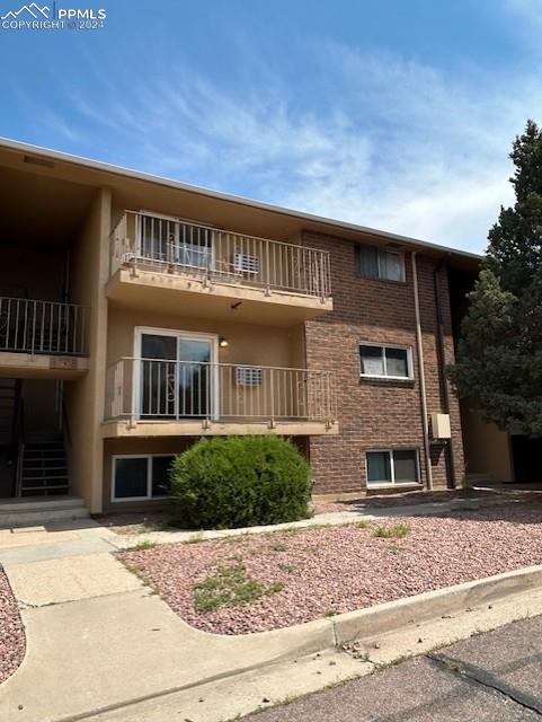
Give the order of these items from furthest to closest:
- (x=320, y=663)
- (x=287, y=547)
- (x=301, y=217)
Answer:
(x=301, y=217) → (x=287, y=547) → (x=320, y=663)

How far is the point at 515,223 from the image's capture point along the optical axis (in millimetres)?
11797

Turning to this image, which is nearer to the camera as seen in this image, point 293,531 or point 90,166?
point 293,531

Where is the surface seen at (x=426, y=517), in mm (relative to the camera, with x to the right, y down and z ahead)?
(2588, 2597, 9195)

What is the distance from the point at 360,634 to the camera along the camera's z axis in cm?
446

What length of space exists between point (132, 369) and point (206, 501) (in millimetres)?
3566

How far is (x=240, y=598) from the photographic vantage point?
16.3 feet

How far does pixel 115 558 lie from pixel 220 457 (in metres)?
2.57

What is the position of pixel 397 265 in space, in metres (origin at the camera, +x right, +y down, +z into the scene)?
(3.33, -2.51, 14.59)

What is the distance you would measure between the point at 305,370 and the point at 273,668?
8.28 meters

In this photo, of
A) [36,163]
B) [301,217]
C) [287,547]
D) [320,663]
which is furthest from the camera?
[301,217]

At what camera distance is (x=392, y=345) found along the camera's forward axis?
14.0 m

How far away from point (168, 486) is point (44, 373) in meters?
3.32

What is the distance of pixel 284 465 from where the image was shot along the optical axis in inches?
363

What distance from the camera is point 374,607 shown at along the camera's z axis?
187 inches

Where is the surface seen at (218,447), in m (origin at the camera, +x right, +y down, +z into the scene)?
(-0.88, 1.44, 9.20)

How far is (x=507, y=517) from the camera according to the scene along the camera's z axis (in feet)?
29.7

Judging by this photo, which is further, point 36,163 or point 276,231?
point 276,231

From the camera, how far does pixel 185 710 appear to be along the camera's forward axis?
3.39 meters

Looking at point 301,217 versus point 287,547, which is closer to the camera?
point 287,547

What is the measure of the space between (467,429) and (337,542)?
36.1ft

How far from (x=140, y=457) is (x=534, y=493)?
345 inches

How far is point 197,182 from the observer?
1116 cm
